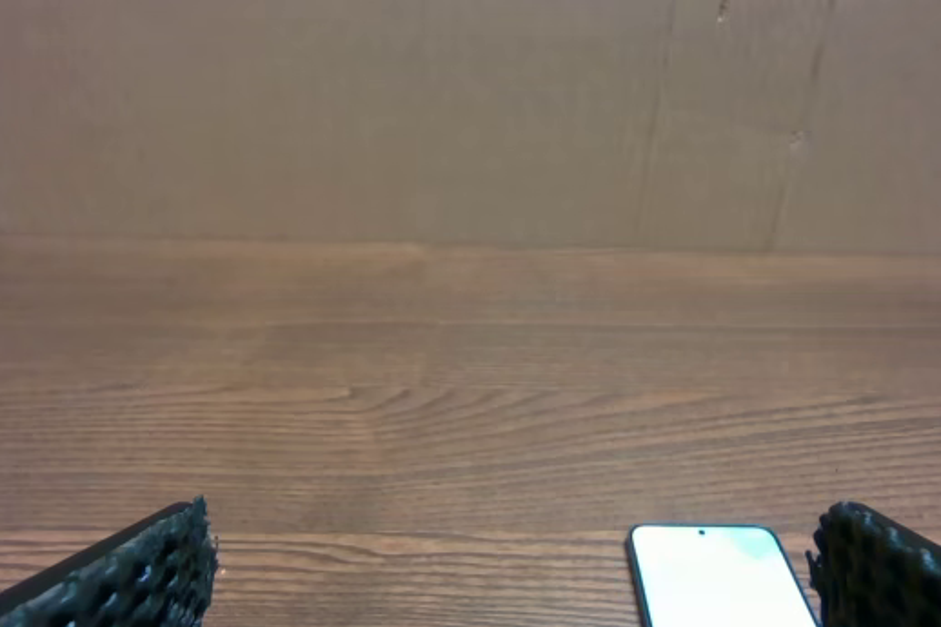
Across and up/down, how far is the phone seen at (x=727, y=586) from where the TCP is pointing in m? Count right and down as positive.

0.107, 0.156

